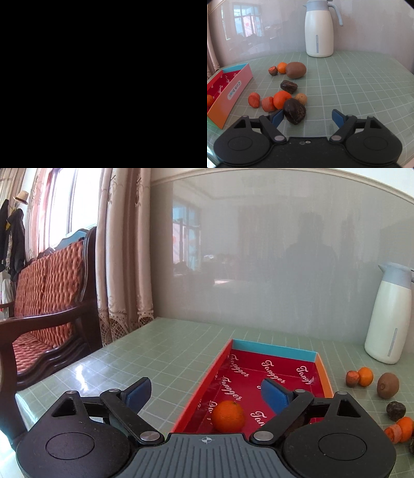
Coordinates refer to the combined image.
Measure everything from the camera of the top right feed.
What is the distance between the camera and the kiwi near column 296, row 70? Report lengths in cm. 26.2 cm
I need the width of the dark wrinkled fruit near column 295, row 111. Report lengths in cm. 4.3 cm
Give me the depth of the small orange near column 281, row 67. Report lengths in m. 0.298 m
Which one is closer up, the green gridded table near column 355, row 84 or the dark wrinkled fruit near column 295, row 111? The dark wrinkled fruit
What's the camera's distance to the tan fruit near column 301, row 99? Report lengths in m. 0.186 m
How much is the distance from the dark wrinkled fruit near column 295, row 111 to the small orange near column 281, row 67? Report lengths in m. 0.194 m
